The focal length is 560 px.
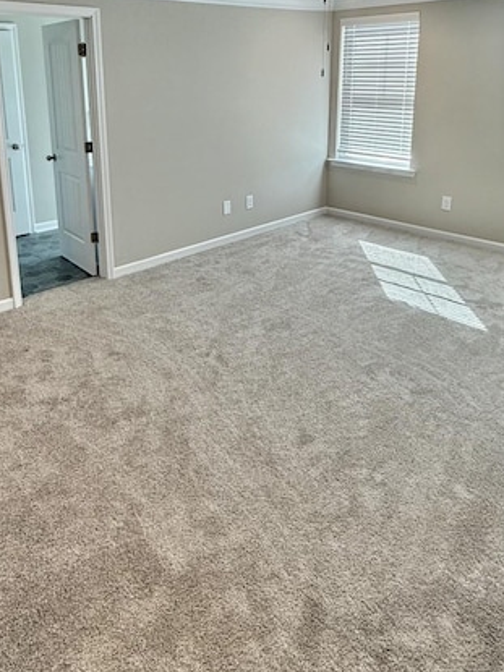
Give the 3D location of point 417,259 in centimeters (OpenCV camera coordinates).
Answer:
(142, -72, 501)

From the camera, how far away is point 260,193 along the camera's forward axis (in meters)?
5.47

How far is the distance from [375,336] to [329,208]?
3020 mm

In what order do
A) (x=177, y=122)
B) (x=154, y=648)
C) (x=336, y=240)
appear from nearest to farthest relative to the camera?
(x=154, y=648), (x=177, y=122), (x=336, y=240)

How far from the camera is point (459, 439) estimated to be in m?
2.82

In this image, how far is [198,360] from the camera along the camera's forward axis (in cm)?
338

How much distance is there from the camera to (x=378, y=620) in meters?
2.03

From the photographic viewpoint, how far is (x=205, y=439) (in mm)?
2765

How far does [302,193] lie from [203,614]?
4.71 m

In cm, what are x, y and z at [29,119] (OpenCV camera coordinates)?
(-227, -222, 524)

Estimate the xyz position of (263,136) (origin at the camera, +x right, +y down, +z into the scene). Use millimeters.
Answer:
(109, -1973, 5234)

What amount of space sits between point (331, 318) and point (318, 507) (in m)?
1.69

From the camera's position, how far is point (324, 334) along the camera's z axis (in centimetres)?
370

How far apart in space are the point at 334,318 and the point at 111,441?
5.87ft

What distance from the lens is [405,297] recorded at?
13.9 ft

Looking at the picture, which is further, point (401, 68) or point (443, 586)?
point (401, 68)

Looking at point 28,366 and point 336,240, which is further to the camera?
point 336,240

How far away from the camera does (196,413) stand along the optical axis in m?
2.93

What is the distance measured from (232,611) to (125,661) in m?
0.35

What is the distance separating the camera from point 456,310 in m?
4.06

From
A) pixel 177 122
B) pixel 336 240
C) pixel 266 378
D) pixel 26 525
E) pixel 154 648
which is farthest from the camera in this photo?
pixel 336 240

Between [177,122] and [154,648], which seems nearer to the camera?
[154,648]

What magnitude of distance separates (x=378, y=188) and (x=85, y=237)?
3.10m
